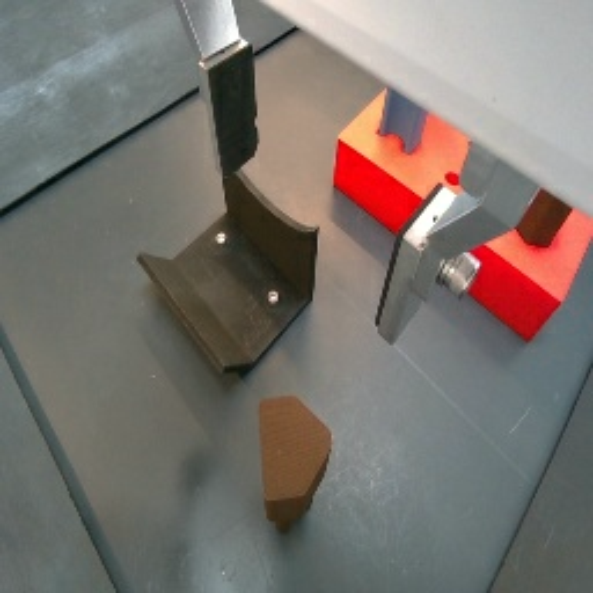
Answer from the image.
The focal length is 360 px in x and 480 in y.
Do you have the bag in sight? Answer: Nope.
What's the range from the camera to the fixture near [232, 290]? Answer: The depth is 33.9 cm.
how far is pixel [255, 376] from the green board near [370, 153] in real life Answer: I can't answer that: there isn't a green board in the photo.
